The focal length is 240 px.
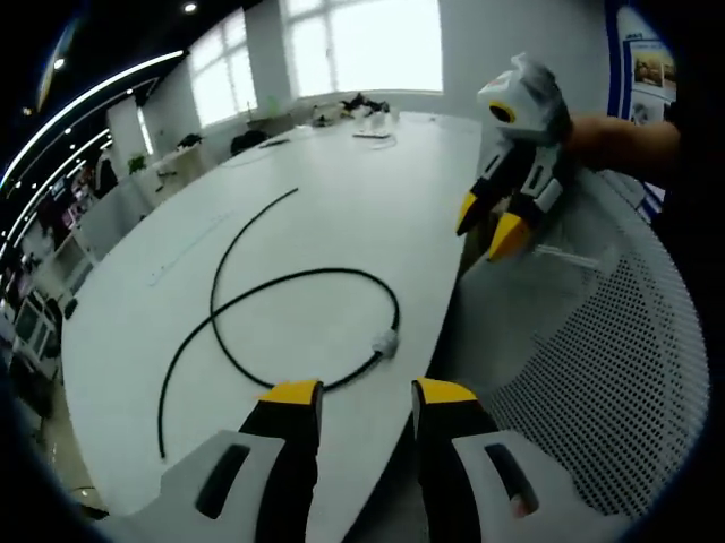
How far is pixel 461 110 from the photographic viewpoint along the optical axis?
1.59m

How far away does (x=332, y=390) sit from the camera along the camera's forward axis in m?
0.24

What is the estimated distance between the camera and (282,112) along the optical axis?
2.32m

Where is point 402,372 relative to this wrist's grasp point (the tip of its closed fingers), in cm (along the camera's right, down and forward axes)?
(3.7, 5.3, 13.8)

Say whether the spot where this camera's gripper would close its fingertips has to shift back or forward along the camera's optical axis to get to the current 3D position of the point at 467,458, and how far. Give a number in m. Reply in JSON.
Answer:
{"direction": "back", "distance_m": 0.068}

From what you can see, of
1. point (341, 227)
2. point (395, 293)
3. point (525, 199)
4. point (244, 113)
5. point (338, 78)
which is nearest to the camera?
point (525, 199)

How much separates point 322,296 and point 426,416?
0.28m

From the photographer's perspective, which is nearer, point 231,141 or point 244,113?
point 231,141

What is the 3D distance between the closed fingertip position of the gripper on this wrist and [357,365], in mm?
155

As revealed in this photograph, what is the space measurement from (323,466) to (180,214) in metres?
0.84

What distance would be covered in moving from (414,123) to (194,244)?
1.27 meters

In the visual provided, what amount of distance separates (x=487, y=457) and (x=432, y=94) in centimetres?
233.4

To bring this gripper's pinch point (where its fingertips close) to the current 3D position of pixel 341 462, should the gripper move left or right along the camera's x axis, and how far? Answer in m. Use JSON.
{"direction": "left", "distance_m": 0.029}

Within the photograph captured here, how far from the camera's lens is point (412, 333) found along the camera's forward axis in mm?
288

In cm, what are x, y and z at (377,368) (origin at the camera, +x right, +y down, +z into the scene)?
(1.3, 10.8, 25.9)

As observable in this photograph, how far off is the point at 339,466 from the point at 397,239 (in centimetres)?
35.7

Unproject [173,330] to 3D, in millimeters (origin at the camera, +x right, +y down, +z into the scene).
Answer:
(-327, 97, 301)

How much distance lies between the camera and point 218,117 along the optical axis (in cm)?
267.2

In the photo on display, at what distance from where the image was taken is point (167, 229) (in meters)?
0.56

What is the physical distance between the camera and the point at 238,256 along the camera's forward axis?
422 mm

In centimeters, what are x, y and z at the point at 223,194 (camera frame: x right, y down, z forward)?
(-47.8, -26.8, 66.7)

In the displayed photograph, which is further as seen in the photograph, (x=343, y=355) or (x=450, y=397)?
(x=343, y=355)

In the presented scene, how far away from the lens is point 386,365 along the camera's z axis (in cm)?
26.0

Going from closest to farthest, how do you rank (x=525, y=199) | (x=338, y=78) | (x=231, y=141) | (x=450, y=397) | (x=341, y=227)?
(x=450, y=397)
(x=525, y=199)
(x=341, y=227)
(x=231, y=141)
(x=338, y=78)

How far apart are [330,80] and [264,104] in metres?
1.01

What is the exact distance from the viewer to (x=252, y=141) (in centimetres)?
128.3
